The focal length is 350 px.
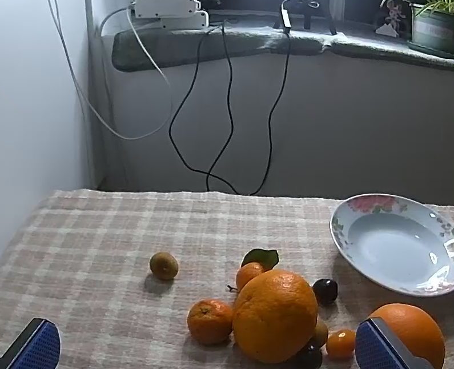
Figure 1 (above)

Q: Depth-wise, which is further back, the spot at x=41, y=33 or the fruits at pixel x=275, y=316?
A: The spot at x=41, y=33
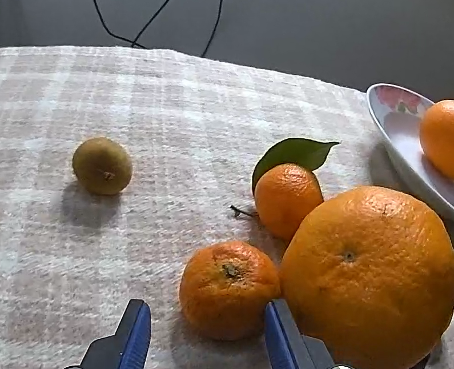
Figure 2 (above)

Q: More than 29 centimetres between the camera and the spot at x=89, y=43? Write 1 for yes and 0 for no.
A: 1
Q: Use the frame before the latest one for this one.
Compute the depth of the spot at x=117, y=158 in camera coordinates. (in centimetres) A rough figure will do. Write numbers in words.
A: Seventy-six centimetres
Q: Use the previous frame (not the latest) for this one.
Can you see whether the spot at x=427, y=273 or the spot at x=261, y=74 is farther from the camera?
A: The spot at x=261, y=74
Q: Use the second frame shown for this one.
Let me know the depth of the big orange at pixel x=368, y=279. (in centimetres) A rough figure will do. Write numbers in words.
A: Ten centimetres
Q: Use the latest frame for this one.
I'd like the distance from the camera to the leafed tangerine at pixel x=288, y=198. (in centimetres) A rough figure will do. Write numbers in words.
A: Sixteen centimetres
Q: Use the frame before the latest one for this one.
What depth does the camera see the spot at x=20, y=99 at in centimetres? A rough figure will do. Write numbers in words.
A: Forty-two centimetres
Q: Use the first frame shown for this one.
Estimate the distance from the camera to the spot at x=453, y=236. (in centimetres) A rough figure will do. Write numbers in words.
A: Thirty-six centimetres
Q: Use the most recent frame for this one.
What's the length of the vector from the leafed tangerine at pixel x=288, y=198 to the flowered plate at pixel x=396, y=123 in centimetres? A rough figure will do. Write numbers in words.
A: Nineteen centimetres
